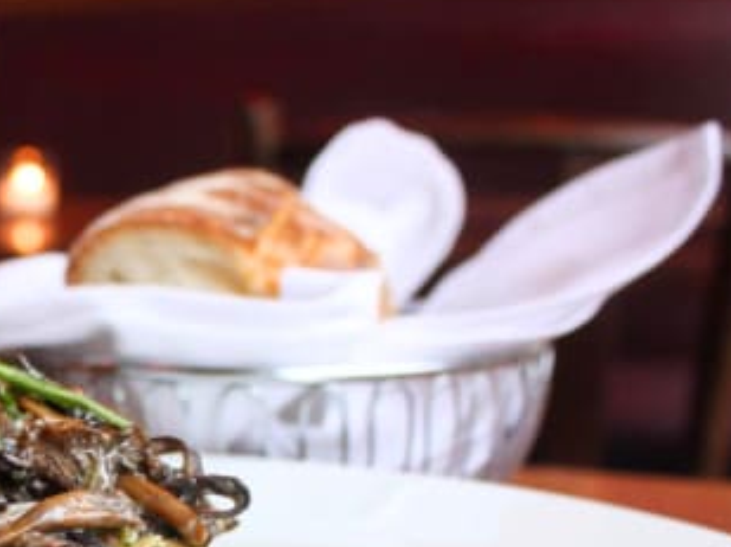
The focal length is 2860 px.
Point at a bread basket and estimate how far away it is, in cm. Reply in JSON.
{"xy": [332, 410], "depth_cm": 86.0}
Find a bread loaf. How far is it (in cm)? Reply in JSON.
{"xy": [214, 237], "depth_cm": 92.4}
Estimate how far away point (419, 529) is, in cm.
79.3
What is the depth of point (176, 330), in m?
0.857
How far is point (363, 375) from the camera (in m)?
0.846
